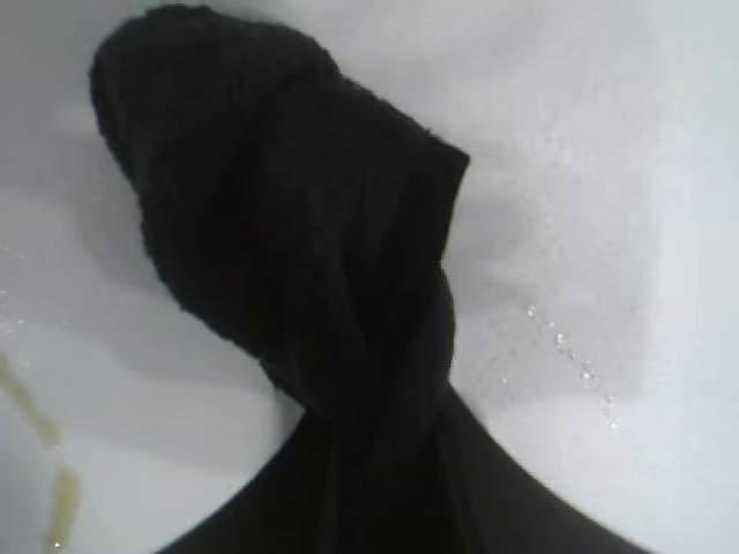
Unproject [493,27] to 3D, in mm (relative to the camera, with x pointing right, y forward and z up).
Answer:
(26, 127, 51)

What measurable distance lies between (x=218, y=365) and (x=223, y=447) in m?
0.02

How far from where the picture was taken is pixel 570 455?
15.6 cm

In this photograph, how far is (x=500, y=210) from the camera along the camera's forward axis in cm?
13.7

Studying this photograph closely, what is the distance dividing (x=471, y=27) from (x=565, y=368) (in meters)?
0.08

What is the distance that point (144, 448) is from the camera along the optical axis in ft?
0.51

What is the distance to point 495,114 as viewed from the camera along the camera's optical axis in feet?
0.43

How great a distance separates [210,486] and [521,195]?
10.9 centimetres

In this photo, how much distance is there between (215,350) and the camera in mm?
145

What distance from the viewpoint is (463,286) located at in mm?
142

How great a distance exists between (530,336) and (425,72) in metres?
0.07

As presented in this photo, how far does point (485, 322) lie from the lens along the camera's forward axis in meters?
0.14

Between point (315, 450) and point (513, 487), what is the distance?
29mm

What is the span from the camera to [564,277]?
14.3 cm

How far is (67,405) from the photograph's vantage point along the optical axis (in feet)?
0.49

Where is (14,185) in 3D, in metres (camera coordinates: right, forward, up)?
(-0.079, 0.132, 0.017)

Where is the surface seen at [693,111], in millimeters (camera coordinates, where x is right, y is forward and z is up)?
(71, 133, 34)

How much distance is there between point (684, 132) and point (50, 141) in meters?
0.14
